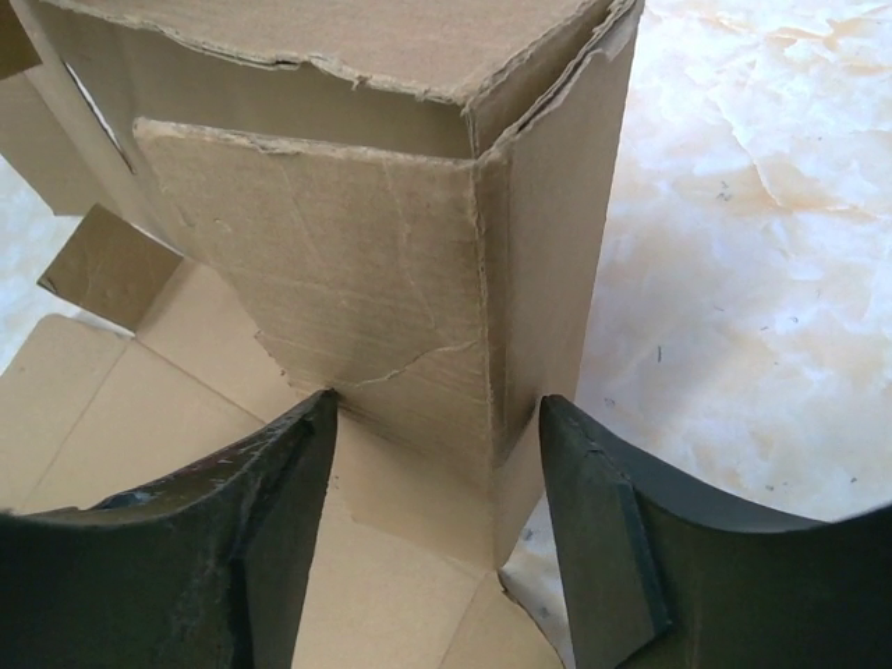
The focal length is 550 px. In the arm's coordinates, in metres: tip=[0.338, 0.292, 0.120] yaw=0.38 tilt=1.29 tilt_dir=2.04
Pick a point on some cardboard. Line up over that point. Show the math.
Cardboard: pixel (388, 170)
Spot straight below the gripper: (432, 413)
Gap right in the image ≈ 0.015 m (as if seen from straight overhead; perspective puts the point's pixel left of the landing spot)
Gap up in the image ≈ 0.014 m
Image right, in the arm's axes = (cos(yaw), sin(yaw)) = (cos(0.38), sin(0.38)) = (0.929, 0.371)
Image up, in the arm's axes = (-sin(yaw), cos(yaw)) = (-0.371, 0.929)
Move = gap right × image right + gap up × image up = 0.015 × (0.929, 0.371) + 0.014 × (-0.371, 0.929) = (0.009, 0.019) m
New position = tip + move = (0.338, 0.292) + (0.009, 0.019) = (0.347, 0.311) m
Length of the move = √(0.009² + 0.019²) = 0.021 m
Lined up before the move (within 0.02 m)? 0.021 ≥ 0.02, so no
